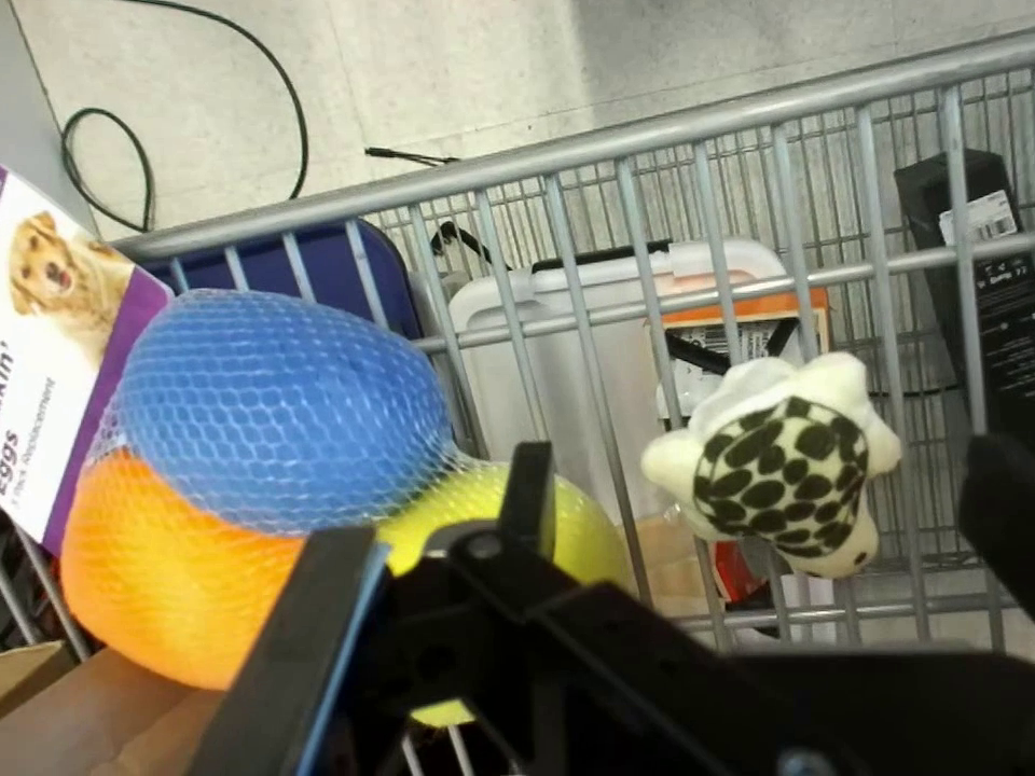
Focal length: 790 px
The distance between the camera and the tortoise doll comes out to 19.2 cm.
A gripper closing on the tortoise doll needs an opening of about 6.2 cm.
